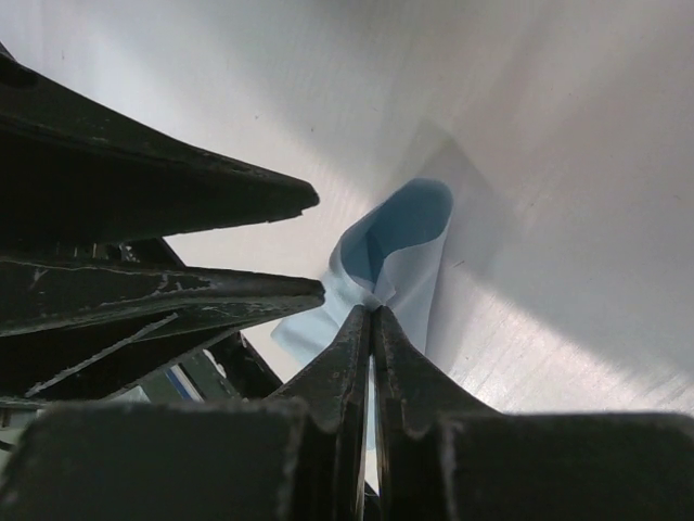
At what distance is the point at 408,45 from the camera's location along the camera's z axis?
0.154m

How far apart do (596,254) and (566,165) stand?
0.088ft

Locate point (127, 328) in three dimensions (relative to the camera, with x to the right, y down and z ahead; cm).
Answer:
(-5.7, 1.8, 12.4)

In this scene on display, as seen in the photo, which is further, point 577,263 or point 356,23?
point 356,23

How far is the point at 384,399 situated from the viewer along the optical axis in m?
0.078

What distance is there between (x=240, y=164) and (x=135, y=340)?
2.21 inches

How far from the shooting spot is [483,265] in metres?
0.154

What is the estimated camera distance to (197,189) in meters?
0.132

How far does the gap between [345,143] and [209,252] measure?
13.0cm

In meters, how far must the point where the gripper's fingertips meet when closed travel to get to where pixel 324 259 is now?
0.065

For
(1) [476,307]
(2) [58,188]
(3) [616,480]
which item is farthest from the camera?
(1) [476,307]

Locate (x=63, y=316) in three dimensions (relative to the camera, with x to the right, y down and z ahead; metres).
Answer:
(-0.058, 0.012, 0.099)

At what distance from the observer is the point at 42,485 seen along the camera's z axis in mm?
32

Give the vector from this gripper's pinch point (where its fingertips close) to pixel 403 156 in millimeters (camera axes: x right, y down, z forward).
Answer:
(13, -54, 17)

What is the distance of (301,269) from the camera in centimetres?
22.3

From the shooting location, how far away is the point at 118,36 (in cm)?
29.0

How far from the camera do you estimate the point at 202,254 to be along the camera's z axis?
0.287 m

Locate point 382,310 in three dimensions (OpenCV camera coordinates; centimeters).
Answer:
(1.0, 1.5, 13.4)

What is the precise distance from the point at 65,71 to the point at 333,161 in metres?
0.282

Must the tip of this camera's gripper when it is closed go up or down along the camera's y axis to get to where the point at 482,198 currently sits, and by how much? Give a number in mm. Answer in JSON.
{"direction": "up", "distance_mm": 37}

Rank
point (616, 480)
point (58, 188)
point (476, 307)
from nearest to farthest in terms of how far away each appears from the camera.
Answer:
point (616, 480) < point (58, 188) < point (476, 307)

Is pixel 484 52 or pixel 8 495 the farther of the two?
pixel 484 52

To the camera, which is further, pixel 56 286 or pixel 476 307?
pixel 476 307

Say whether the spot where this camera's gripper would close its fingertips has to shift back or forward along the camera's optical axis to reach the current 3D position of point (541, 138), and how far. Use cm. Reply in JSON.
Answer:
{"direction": "back", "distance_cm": 1.8}

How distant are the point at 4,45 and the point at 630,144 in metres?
0.528

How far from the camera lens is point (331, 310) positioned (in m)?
0.211

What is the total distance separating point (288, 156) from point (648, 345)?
15.5 cm
